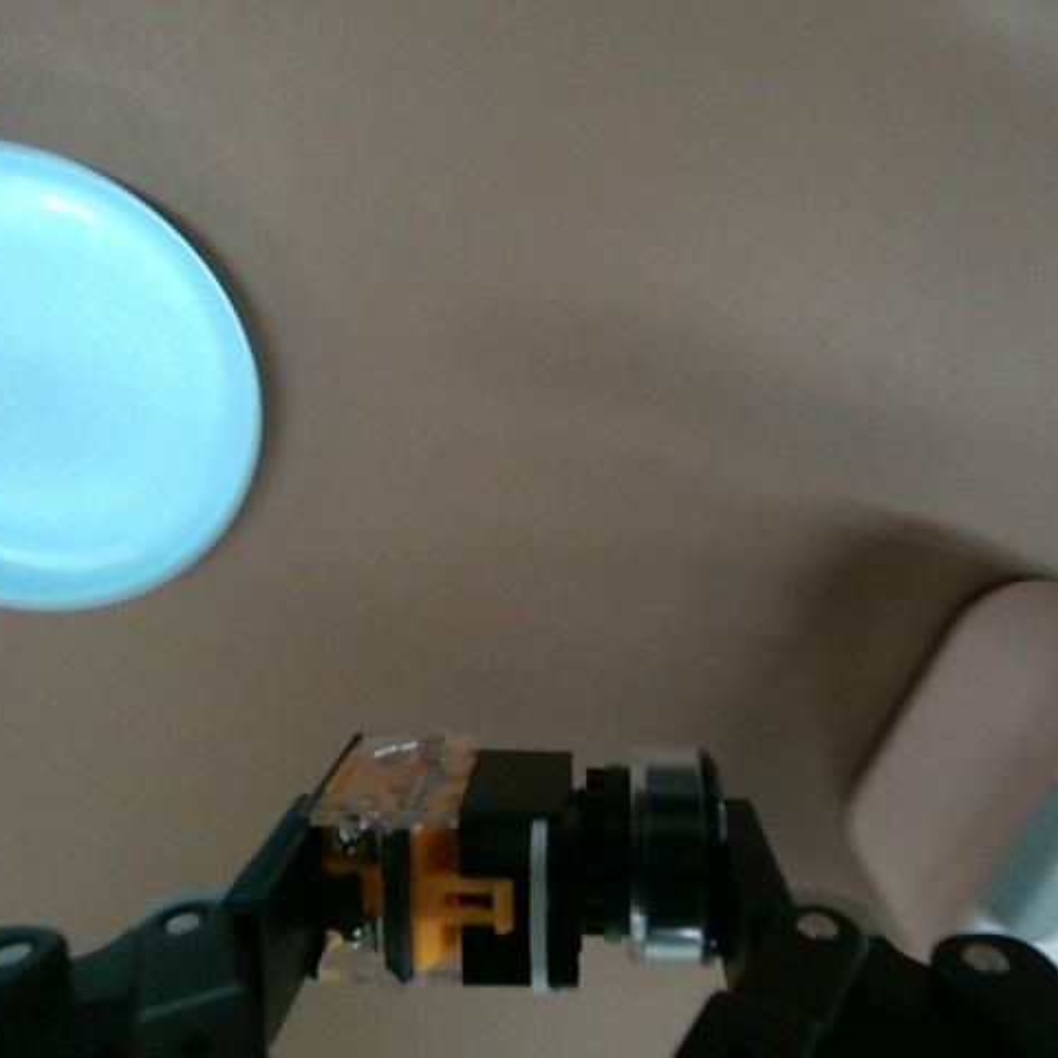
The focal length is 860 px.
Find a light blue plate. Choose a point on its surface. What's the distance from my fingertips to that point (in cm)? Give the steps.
Where the fingertips would meet: at (522, 861), depth ≈ 16.4 cm
Light blue plate: at (62, 386), depth ≈ 35.3 cm
Forward = object depth − fingertip depth = 35.3 − 16.4 = 18.9 cm
Right of the fingertips ≈ -20.3 cm
Down from the fingertips ≈ -12.5 cm
Total distance = √(forward² + right² + down²) = √(18.9² + (-20.3)² + (-12.5)²) = 30.4 cm
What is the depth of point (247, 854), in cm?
44.5
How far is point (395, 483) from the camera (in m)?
0.396
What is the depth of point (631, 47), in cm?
35.3
